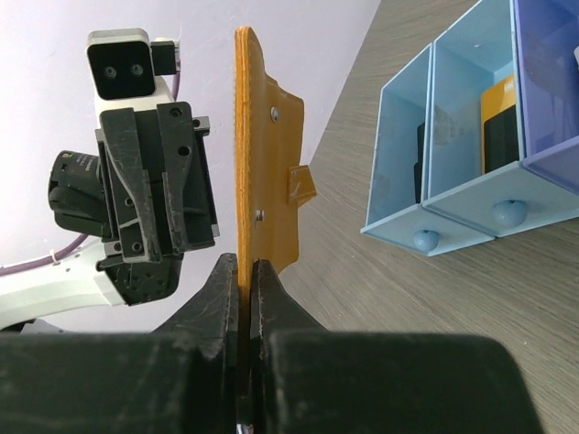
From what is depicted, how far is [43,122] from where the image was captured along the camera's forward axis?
0.661 m

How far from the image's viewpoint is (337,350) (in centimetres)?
3.4

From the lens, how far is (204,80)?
0.715 meters

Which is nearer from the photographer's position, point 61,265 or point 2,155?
point 61,265

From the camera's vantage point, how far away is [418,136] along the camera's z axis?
0.417m

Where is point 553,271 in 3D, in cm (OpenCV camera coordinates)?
(17.5, 3.6, 27.6)

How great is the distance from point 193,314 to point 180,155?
0.609ft

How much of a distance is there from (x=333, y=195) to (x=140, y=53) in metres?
0.391

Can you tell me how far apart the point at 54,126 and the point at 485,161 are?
2.218ft

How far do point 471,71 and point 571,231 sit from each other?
0.168 metres

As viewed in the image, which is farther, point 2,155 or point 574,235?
point 2,155

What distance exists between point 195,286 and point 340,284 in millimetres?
423

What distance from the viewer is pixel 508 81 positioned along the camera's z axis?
33.6cm

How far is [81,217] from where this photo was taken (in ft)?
1.104

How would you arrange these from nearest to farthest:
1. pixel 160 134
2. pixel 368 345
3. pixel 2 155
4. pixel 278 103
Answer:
pixel 368 345 < pixel 278 103 < pixel 160 134 < pixel 2 155

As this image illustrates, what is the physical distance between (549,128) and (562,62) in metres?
0.069

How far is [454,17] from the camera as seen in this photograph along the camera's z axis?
0.480 meters

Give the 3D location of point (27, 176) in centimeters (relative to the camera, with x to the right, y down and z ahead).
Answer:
(-47.6, -7.4, 67.9)

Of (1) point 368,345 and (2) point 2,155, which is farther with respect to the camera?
(2) point 2,155

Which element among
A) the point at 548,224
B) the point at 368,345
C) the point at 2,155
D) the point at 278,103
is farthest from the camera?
the point at 2,155

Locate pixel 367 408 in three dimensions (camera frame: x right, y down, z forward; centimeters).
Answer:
(0.6, 1.5, 3.1)

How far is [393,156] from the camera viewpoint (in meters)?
0.398

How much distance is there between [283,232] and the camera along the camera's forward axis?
148 millimetres
